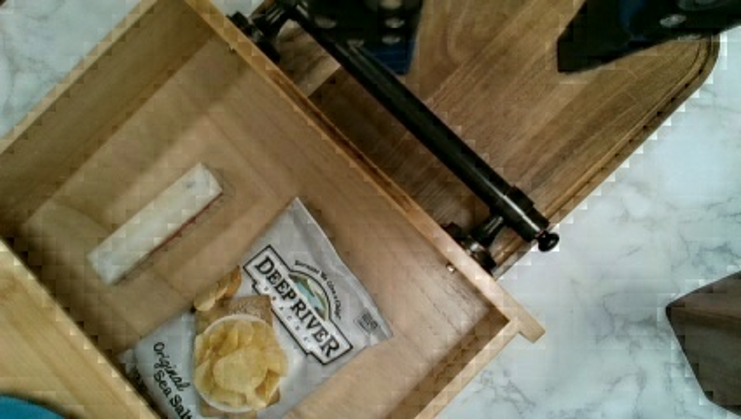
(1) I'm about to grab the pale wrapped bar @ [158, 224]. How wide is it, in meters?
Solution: 0.031 meters
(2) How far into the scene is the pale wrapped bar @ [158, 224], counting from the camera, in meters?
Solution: Looks like 0.414 meters.
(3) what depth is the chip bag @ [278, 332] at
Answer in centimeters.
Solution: It's about 39.7 centimeters away.
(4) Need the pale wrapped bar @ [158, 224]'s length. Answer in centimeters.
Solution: I'd guess 11.6 centimeters.
